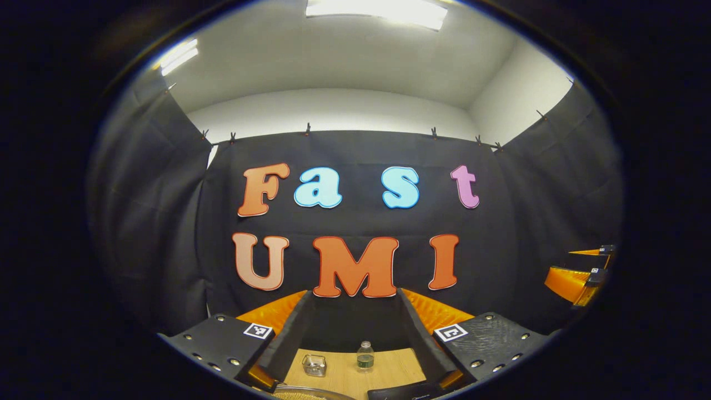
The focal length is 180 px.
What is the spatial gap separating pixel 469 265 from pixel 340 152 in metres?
0.64

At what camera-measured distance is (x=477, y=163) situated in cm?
60.7

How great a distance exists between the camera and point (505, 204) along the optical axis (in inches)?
20.80

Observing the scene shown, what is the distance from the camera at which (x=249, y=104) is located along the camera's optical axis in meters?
1.18

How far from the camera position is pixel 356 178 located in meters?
0.55

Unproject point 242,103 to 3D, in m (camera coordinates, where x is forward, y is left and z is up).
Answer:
(1.183, 1.074, 1.073)

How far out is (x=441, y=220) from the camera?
0.54 meters

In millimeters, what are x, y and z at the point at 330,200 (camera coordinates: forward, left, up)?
(539, 76, 5)

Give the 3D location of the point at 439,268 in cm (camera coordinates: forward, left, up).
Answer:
(49.3, -27.3, -24.4)

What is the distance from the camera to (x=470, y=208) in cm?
55.1

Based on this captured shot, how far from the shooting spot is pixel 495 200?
1.780 feet

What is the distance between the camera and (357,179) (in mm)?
554

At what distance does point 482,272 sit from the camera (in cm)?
47.8
